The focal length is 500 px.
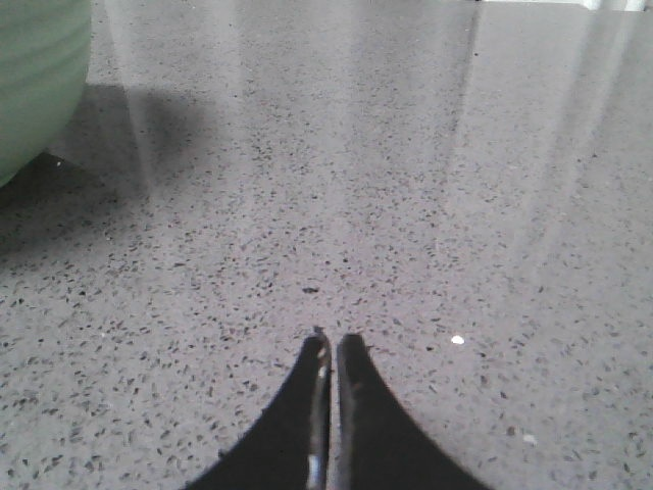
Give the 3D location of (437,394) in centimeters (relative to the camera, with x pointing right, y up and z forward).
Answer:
(3.3, -5.0, 15.5)

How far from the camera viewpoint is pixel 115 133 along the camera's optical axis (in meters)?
0.29

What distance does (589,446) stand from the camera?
0.469 feet

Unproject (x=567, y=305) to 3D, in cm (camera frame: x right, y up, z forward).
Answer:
(8.9, -2.7, 18.8)

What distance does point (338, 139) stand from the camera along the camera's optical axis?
29.3 centimetres

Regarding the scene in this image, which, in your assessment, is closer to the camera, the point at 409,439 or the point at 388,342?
the point at 409,439

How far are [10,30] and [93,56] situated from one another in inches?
9.79

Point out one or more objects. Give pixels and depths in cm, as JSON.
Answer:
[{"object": "bowl", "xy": [36, 71], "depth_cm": 18.9}]

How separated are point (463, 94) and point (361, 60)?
0.10m

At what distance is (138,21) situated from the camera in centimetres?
47.9

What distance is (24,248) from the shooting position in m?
0.21

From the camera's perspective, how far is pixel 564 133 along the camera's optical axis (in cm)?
30.6

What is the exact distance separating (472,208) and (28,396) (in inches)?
7.50

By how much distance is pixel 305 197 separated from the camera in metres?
0.24

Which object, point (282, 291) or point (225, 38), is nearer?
point (282, 291)

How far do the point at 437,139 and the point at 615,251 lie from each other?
0.12 meters

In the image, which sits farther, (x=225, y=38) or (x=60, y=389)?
(x=225, y=38)

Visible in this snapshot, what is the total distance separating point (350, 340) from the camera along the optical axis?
0.11 metres
